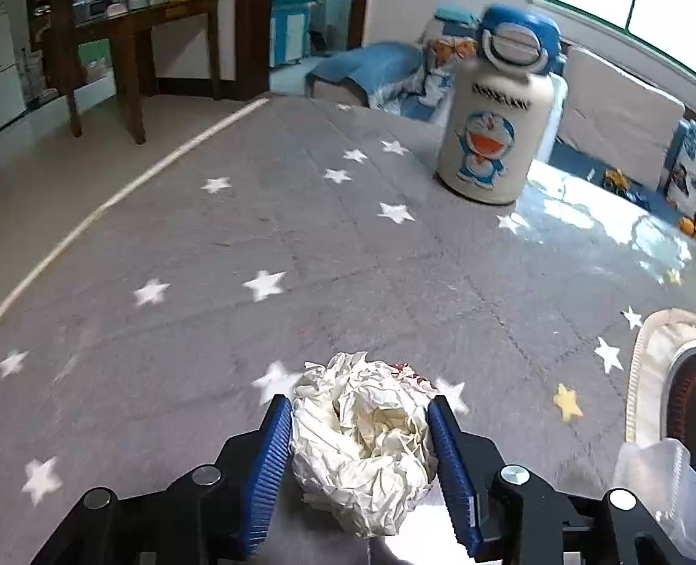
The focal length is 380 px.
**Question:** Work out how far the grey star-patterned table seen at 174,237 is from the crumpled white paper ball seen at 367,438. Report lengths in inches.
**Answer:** Around 8.4 in.

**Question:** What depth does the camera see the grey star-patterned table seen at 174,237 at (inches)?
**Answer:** Around 10.1 in.

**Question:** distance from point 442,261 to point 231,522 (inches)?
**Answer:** Around 8.8 in.

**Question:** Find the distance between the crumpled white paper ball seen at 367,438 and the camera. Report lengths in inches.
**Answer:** Around 4.4 in.

